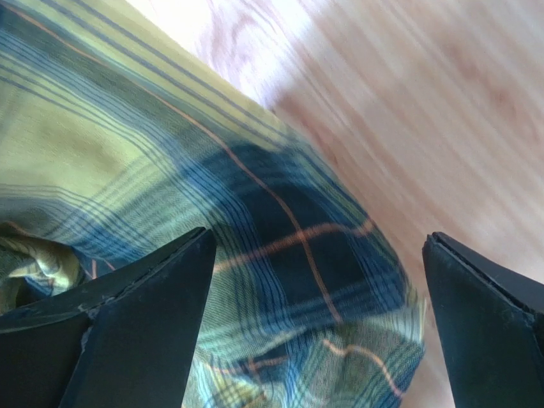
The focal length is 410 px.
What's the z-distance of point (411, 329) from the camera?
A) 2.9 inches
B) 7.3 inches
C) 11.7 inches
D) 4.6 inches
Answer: B
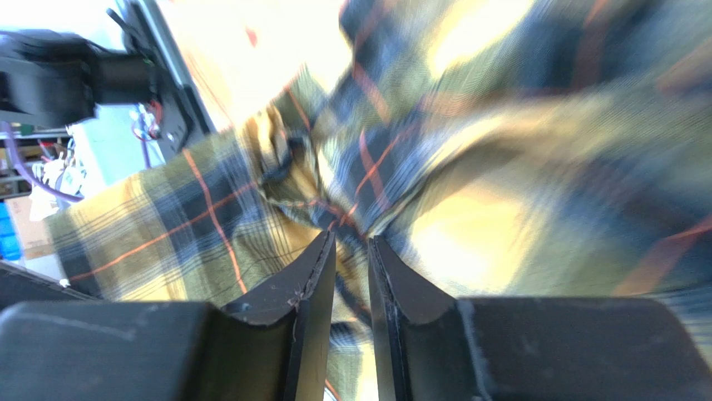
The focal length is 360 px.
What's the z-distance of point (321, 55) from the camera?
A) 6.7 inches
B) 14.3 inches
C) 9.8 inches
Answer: C
